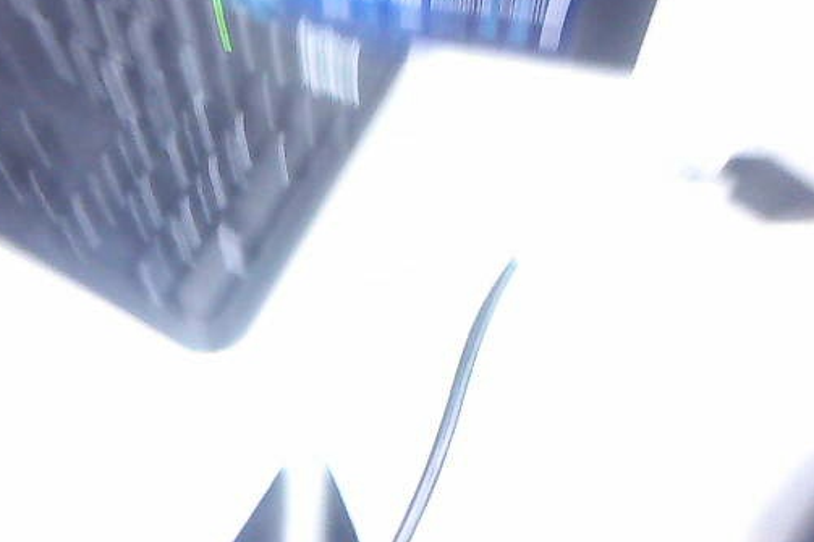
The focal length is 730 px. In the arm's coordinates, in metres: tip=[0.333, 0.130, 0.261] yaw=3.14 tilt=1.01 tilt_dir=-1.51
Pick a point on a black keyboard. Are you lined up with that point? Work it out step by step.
Black keyboard: at (49, 84)
Where the gripper would land if lowered vertically: (402, 514)
Error right in the picture: about -0.141 m
Error up in the picture: about 0.156 m
Picture right, in the arm's axes = (cos(yaw), sin(yaw)) = (cos(3.14), sin(3.14)) = (-1.000, 0.002)
Picture up, in the arm's axes = (-sin(yaw), cos(yaw)) = (-0.002, -1.000)
Move = error right * picture right + error up * picture up = -0.141 * (-1.000, 0.002) + 0.156 * (-0.002, -1.000) = (0.141, -0.156) m
Goal = tip + move = (0.333, 0.130) + (0.141, -0.156) = (0.474, -0.026) m
Distance to move = sqrt(0.141^2 + (-0.156)^2) = 0.210 m
Lined up (within 0.02 m)? 0.210 >= 0.02, so no
